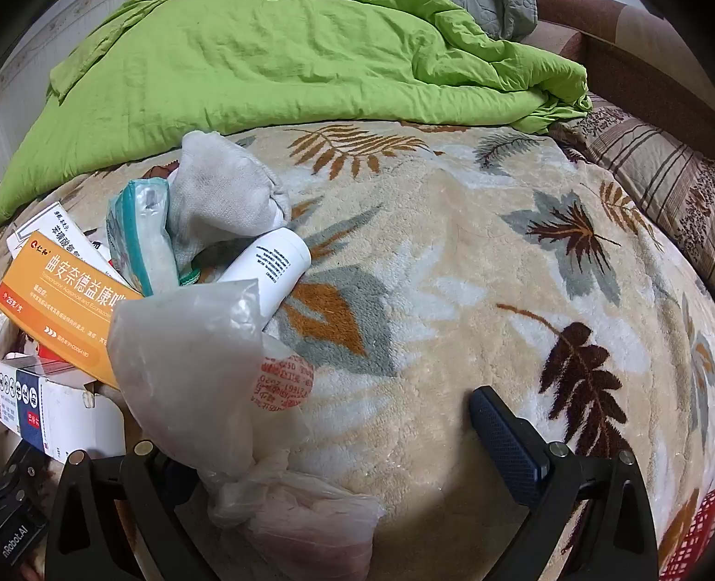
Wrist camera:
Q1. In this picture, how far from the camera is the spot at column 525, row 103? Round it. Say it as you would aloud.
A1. thirty-four centimetres

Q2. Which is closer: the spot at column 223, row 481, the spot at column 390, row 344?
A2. the spot at column 223, row 481

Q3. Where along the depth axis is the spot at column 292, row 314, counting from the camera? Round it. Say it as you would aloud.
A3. thirteen centimetres

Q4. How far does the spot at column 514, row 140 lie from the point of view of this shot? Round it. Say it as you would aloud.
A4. thirty-three centimetres

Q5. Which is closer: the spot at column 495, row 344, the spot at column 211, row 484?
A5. the spot at column 211, row 484

